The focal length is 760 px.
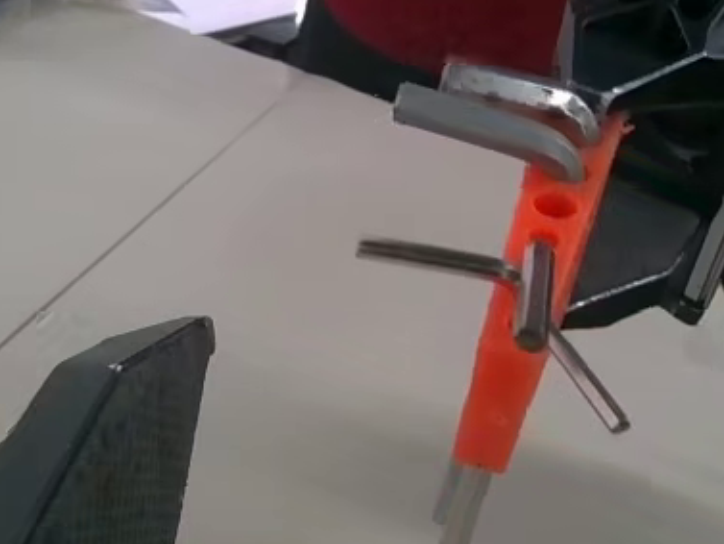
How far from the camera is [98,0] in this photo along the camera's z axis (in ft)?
2.339

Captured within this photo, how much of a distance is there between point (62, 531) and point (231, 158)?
464mm

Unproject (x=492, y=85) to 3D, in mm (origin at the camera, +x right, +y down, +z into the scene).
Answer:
(16, -23, 93)

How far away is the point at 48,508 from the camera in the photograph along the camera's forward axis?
6.2cm

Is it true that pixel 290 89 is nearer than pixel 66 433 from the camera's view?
No

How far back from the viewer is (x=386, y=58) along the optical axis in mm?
814

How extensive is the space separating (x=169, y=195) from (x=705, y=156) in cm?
34.4

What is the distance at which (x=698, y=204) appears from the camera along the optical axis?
0.161 m

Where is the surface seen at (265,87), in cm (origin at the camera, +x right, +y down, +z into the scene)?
(-8.3, -16.2, 67.8)

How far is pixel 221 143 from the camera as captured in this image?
0.526m

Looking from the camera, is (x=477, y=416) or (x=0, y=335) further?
(x=0, y=335)

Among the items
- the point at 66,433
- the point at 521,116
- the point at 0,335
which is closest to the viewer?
the point at 66,433

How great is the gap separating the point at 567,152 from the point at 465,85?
0.015m

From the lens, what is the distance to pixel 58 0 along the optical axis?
2.219 feet

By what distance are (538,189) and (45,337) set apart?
269mm

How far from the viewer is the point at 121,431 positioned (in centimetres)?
7.4

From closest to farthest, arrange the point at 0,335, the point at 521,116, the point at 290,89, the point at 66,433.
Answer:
the point at 66,433, the point at 521,116, the point at 0,335, the point at 290,89

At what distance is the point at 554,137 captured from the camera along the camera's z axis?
0.094m

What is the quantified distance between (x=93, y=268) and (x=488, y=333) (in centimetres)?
29.9

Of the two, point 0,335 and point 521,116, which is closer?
point 521,116

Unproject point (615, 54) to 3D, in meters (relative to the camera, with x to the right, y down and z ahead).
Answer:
(0.043, -0.037, 0.128)

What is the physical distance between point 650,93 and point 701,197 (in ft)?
0.152

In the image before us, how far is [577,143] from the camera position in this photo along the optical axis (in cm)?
9.8
